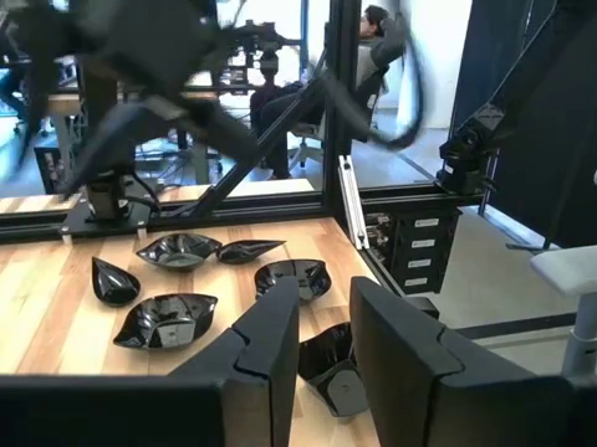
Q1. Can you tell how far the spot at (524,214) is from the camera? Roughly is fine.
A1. Approx. 2411 millimetres

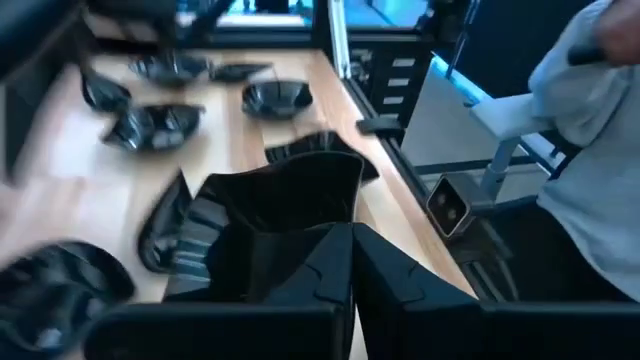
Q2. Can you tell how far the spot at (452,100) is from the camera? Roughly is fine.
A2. Approx. 2311 millimetres

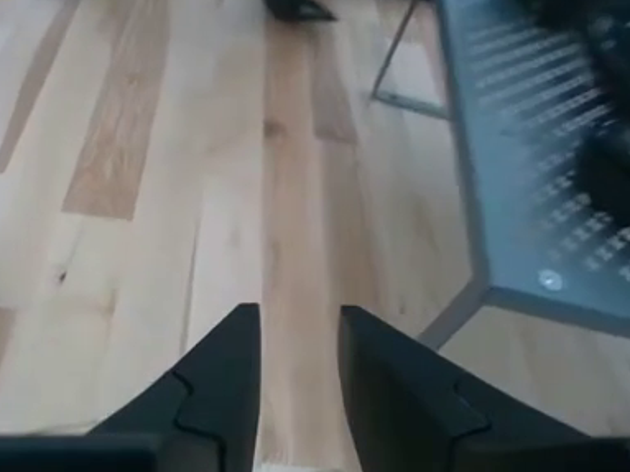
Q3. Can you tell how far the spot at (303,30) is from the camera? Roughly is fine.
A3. Approx. 555 millimetres

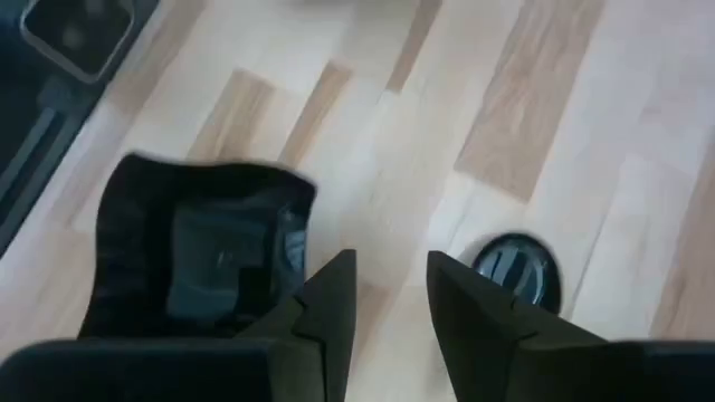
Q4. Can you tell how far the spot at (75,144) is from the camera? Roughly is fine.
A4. Approx. 184 millimetres

